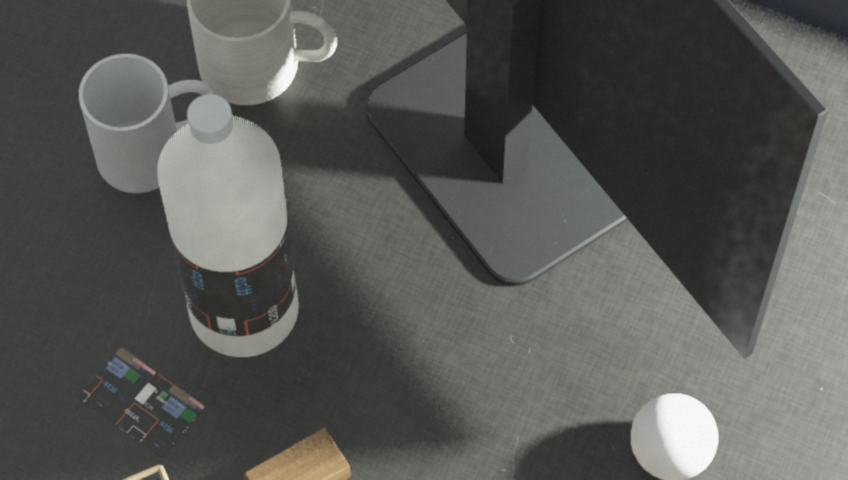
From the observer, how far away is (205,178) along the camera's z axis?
1.56 meters

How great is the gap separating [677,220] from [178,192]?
1.183 ft

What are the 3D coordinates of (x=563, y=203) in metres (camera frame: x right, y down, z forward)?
(0.114, -0.030, 1.840)

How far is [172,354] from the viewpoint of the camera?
70.53 inches

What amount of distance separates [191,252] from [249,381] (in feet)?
0.58

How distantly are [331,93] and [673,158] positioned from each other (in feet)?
1.36

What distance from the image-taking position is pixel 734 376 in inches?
70.11

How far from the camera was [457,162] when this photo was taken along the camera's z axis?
185.7 cm

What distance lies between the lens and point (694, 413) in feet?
5.57

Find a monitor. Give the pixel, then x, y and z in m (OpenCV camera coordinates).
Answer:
[633, 122], at (0.149, -0.084, 1.604)

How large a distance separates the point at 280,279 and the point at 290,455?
0.449 feet

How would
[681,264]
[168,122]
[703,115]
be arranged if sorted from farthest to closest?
1. [168,122]
2. [681,264]
3. [703,115]

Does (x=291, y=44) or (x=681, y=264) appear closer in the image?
(x=681, y=264)

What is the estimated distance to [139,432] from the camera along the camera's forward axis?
1.76 m

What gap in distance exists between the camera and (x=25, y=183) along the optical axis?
1861 mm

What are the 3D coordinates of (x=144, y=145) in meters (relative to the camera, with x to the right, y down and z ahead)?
(-0.222, -0.075, 1.792)

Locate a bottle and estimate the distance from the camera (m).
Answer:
(229,229), 1.593 m

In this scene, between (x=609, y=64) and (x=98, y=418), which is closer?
(x=609, y=64)

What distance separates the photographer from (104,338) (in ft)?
5.90
